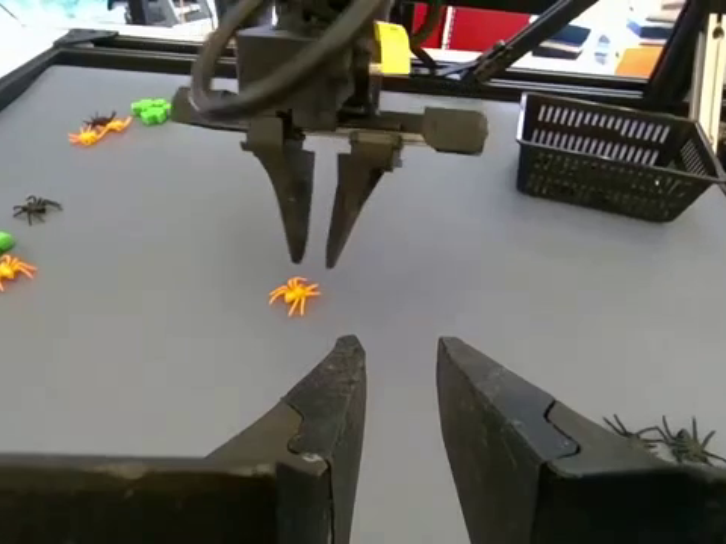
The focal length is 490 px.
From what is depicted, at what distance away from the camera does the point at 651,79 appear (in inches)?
22.89

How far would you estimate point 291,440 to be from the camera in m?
0.06

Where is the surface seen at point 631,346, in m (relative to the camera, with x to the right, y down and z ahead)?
(0.169, 0.047, 0.315)

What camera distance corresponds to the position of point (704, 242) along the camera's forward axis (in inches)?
16.05

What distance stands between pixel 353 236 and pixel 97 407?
20.7 cm

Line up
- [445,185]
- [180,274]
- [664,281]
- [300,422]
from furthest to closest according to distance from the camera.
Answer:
[445,185]
[664,281]
[180,274]
[300,422]

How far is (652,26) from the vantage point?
2715 millimetres

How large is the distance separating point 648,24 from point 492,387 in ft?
10.98

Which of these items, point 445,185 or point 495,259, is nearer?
point 495,259

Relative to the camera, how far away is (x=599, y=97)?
0.59 m

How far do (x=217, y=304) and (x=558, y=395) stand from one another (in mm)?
214

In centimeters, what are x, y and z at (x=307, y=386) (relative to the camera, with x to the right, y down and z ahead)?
(-0.9, 1.8, 7.8)

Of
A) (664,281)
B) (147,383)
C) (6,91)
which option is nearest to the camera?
(147,383)

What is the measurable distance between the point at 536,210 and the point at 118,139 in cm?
38.9

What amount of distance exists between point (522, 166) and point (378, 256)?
6.14 inches

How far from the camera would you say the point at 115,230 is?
359 millimetres

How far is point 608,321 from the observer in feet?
1.09

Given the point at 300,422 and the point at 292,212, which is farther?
the point at 292,212

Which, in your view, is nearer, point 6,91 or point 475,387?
point 475,387

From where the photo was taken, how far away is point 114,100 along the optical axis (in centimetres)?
51.8

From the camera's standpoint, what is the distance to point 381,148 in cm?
26.2

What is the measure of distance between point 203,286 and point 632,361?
27.7 centimetres

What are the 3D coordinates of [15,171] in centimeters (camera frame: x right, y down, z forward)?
(-29.9, -8.7, 40.6)
